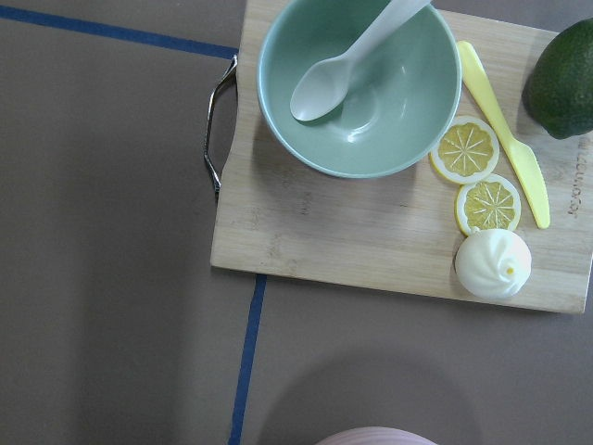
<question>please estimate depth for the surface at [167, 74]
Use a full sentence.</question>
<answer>In camera coordinates, the surface at [167, 74] has a depth of 35.6 cm.</answer>
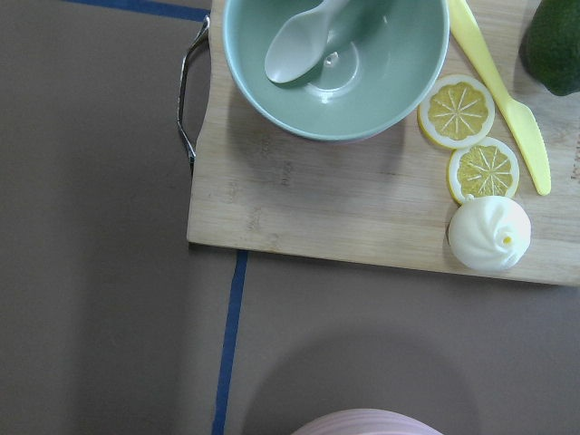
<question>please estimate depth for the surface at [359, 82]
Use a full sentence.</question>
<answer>In camera coordinates, the surface at [359, 82] has a depth of 30.1 cm.</answer>
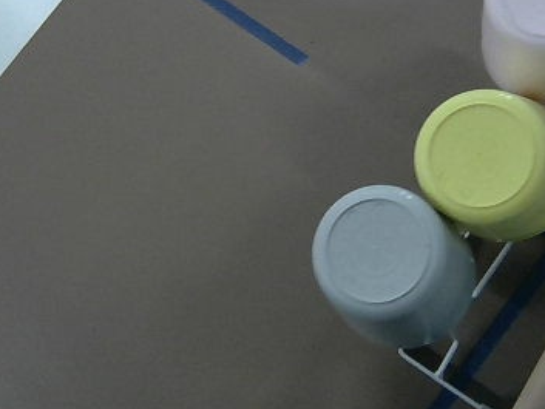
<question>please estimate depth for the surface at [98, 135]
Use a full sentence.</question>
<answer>In camera coordinates, the surface at [98, 135] has a depth of 52.4 cm.</answer>
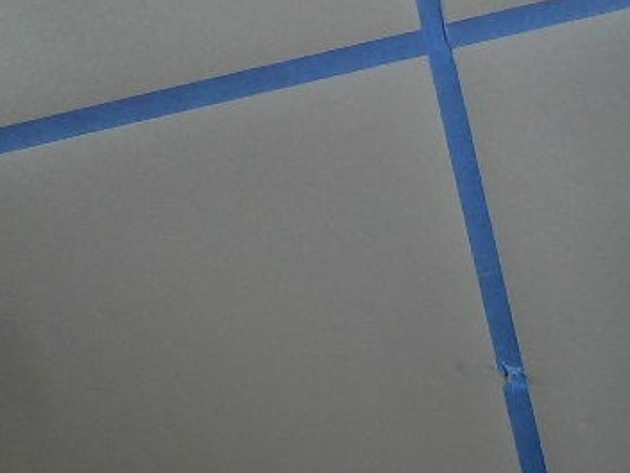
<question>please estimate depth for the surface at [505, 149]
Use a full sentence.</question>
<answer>In camera coordinates, the surface at [505, 149] has a depth of 32.8 cm.</answer>
